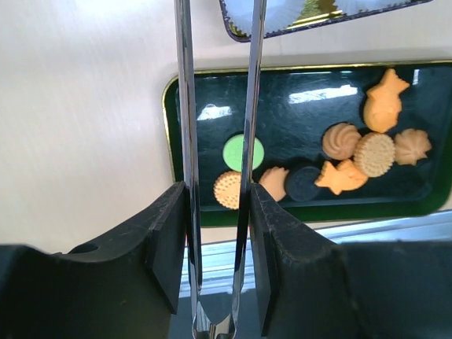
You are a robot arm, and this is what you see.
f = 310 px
(1) Which way should I slide the picture under the crop box to centre the swirl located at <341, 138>, left or right?
Solution: left
(2) If the tan round located at <374, 152> and the green round located at <233, 148> were both pushed rightward across the camera's view, which of the tan round located at <374, 152> or the green round located at <233, 148> would be in the lead?
Solution: the tan round
(3) Scanning this photo from top to bottom, which do you reach first, the dark round located at <301, 189> or the swirl?
Solution: the swirl
(4) Counting sideways only, which of the green round located at <233, 148> or the dark round located at <301, 189> sits farther from the left side of the frame?
Solution: the dark round
(5) If the image were wrongly displayed as its mirror image, which way would one look from the tan round located at <374, 152> to find the dark round located at <301, 189>, right or left?
Solution: right
